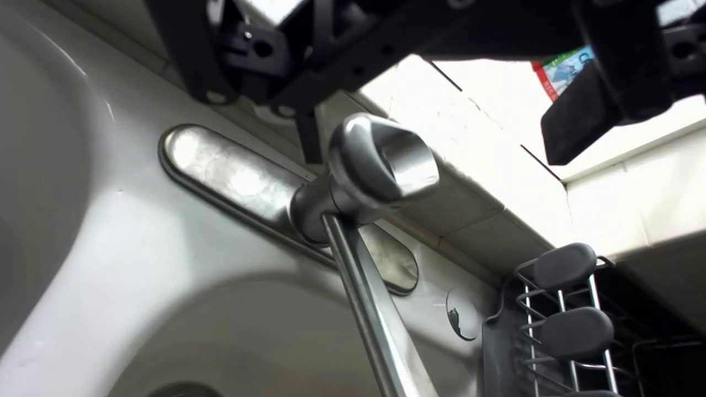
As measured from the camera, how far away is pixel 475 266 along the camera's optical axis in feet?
1.257

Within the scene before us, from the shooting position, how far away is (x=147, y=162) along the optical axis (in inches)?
9.08

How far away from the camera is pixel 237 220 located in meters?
0.248

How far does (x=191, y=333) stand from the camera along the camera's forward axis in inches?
8.31

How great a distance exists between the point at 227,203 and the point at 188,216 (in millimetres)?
23

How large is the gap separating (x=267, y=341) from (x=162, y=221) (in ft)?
0.295

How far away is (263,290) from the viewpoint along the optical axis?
0.240 meters

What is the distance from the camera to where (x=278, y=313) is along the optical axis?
0.243m

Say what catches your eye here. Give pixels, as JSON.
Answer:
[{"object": "tap handle", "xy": [380, 160]}, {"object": "dish rack", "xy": [576, 333]}, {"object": "spout", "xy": [370, 309]}, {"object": "white sink", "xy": [138, 220]}]

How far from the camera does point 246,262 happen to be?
0.787ft

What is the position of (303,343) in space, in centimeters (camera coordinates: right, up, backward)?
(-3.2, -8.7, -24.8)

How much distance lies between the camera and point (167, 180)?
0.233 meters

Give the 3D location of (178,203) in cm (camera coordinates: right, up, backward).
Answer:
(-10.1, -0.2, -23.1)

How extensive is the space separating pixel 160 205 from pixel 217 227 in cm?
3.3
